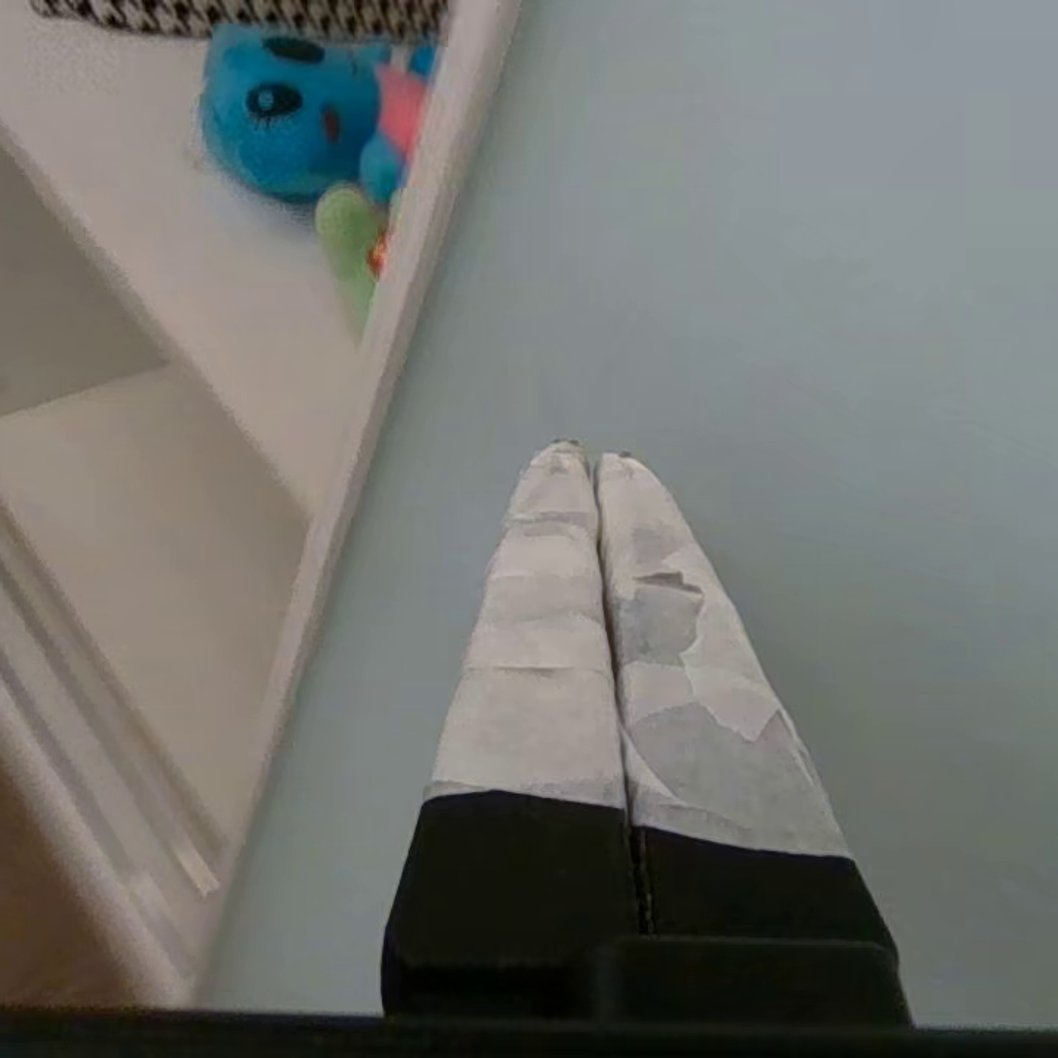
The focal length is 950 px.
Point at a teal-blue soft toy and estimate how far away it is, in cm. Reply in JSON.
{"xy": [290, 90], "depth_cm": 56.2}
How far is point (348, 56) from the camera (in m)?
0.587
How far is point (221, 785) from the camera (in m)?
0.861
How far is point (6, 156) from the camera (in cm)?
78.5
